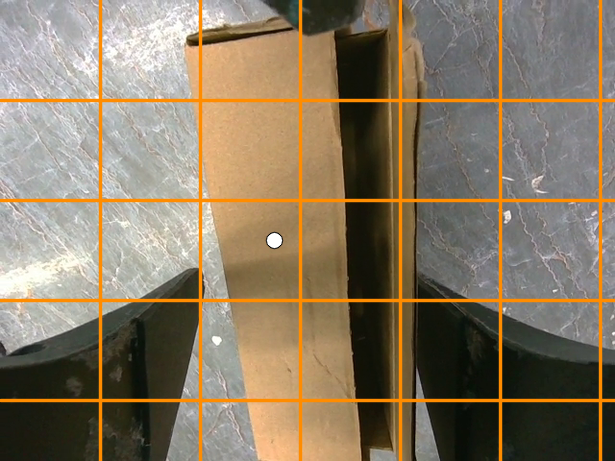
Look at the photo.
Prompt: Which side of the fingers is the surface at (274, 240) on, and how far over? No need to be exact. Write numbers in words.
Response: Nine millimetres left

